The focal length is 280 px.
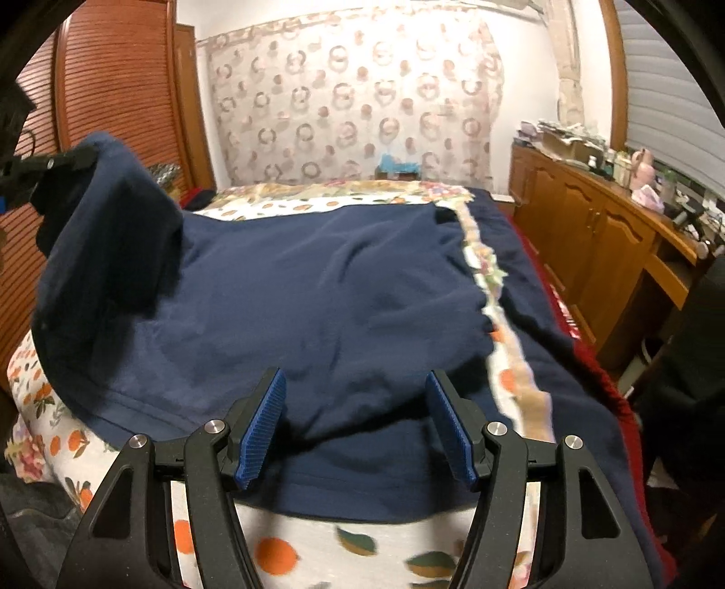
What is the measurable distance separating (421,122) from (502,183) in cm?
79.1

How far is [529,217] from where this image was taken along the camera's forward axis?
61.84 inches

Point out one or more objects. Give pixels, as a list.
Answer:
- orange-print bedsheet (282,557)

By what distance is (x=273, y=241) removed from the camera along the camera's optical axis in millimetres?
288

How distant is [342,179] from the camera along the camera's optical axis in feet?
6.694

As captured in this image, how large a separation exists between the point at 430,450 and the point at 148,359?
0.194m

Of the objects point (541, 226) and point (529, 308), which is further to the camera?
point (541, 226)

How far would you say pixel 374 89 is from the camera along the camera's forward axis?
62.22 inches

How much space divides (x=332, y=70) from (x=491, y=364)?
2191 millimetres

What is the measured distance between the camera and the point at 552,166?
1163 mm

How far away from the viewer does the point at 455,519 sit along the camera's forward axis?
98 mm

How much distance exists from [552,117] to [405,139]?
4.087 feet

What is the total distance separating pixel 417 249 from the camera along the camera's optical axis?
230mm

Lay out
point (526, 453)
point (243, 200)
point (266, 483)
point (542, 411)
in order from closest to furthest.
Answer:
point (526, 453) < point (266, 483) < point (542, 411) < point (243, 200)

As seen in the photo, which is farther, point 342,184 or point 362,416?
point 342,184

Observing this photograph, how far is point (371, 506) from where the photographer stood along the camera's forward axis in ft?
0.341

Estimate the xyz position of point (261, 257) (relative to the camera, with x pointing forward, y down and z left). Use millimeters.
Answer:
(265, -43, 94)

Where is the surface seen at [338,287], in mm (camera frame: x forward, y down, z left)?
(206, -9, 13)
